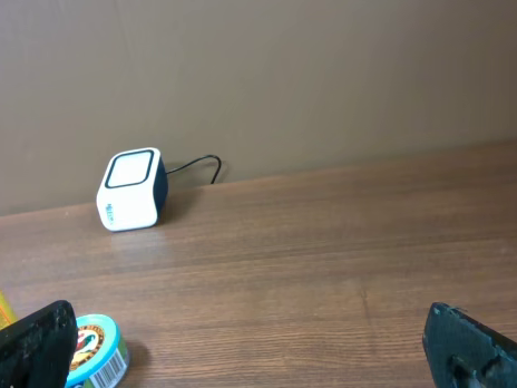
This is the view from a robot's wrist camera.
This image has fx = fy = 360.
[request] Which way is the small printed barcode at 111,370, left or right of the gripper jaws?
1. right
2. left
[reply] 2
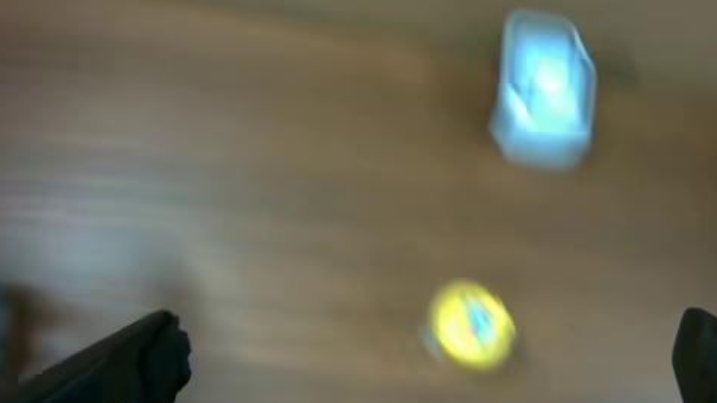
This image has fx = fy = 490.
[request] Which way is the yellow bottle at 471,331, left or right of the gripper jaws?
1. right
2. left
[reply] 1
